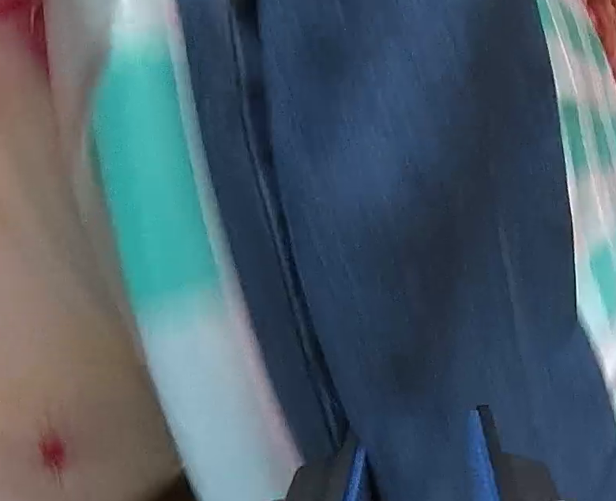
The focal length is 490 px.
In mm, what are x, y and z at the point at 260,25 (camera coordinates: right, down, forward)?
(-16, -61, 122)

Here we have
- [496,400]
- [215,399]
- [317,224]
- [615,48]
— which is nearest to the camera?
[215,399]

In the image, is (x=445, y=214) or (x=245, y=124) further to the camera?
(x=445, y=214)

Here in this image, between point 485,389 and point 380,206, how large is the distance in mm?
67

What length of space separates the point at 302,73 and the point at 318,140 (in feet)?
0.065

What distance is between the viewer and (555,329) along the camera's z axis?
178mm

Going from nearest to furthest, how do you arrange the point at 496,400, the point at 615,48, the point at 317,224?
1. the point at 317,224
2. the point at 496,400
3. the point at 615,48

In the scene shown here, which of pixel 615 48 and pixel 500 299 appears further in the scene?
pixel 615 48

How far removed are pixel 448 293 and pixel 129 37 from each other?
4.38 inches

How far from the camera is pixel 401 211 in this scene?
133mm

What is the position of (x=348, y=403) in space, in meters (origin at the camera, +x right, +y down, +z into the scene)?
(0.009, 0.036, 0.111)

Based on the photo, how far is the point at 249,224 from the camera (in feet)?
0.360

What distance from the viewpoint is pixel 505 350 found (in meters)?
0.152

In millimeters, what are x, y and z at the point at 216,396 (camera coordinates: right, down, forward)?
(-20, 30, 98)

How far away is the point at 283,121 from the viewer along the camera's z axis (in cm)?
12.0

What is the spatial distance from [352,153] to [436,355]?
0.061 metres

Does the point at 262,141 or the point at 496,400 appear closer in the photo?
the point at 262,141

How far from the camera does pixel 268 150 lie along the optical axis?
117mm

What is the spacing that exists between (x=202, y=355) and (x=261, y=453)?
2.4 centimetres

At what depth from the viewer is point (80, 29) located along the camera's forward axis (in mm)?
95

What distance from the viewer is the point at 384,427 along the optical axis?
114mm

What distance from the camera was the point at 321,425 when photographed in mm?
107

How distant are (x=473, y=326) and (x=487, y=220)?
0.040m
